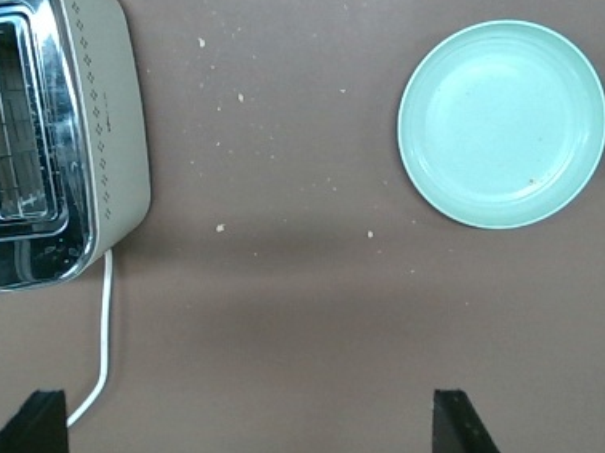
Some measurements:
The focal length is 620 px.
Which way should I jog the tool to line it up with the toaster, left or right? Left, I think.
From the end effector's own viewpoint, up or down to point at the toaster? Needs to go up.
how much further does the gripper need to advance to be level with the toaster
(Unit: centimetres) 31.2 cm forward.
